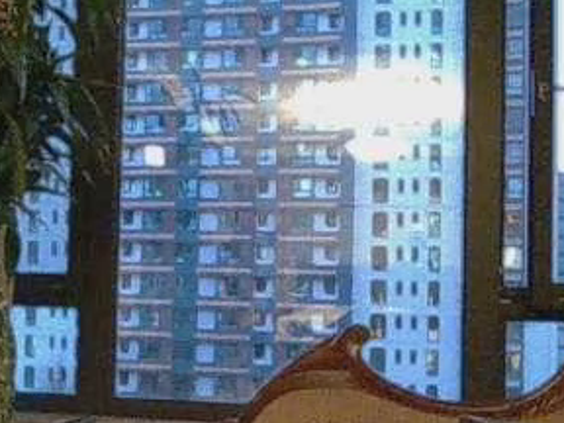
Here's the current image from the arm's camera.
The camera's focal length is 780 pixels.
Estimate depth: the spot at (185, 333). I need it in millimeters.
2405 millimeters

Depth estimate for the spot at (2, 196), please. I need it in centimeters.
173 centimeters

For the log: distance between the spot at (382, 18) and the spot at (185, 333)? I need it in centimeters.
115 centimeters

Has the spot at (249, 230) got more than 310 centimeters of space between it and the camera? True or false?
false

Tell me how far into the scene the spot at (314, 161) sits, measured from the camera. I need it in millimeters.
2417 millimeters

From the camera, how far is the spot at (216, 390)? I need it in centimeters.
239 centimeters

